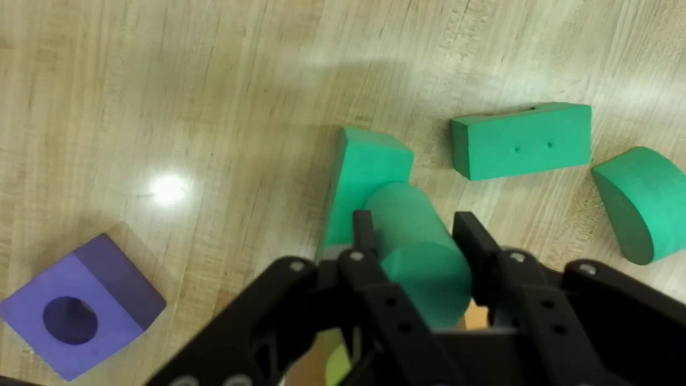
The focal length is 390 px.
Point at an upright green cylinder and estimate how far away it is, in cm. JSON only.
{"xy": [429, 281], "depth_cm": 13.8}
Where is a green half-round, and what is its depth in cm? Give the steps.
Position in the image: (654, 198)
Opposite edges: (629, 151), (669, 255)
Apparent span = sqrt((669 - 629)^2 + (255 - 151)^2) = 111 px
Physical span ≈ 7.4 cm
Depth = focal length * physical span / apparent span = 390 * 7.4 / 111 = 26.0 cm
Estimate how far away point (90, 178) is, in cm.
29.4
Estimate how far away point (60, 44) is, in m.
0.270
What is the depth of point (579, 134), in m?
0.241
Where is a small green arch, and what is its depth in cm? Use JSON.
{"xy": [530, 145], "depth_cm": 24.4}
